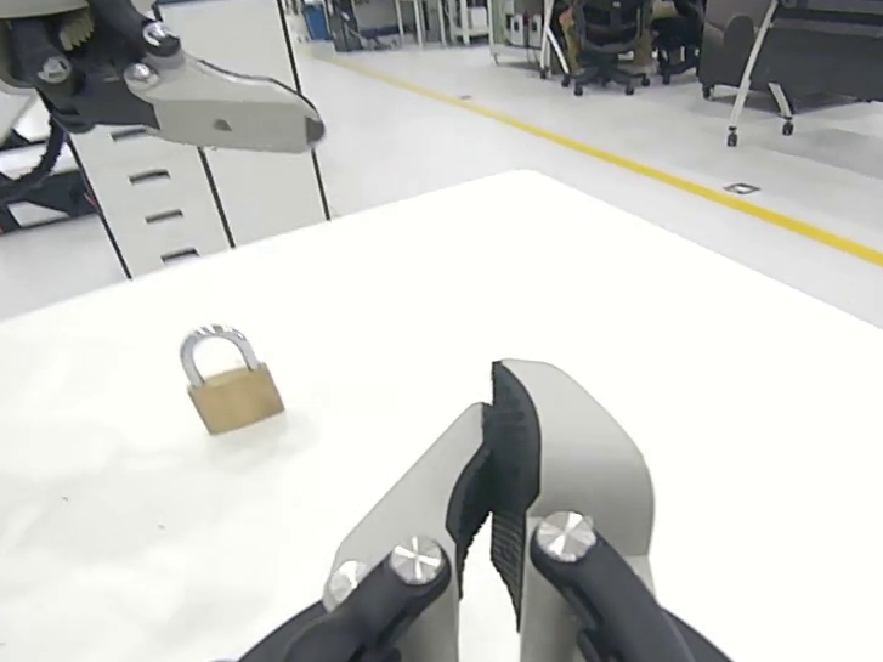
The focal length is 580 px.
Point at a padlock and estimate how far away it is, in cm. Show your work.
Pixel: (232, 400)
Edges: (189, 391), (260, 363)
Span in the image = √((260 - 189)² + (391 - 363)²) = 76 px
Physical span ≈ 4.3 cm
Depth = focal length · physical span / span in the image = 580 · 4.3 / 76 = 32.8 cm
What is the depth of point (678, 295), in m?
0.391
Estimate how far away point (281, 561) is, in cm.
25.5
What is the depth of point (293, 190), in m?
2.089
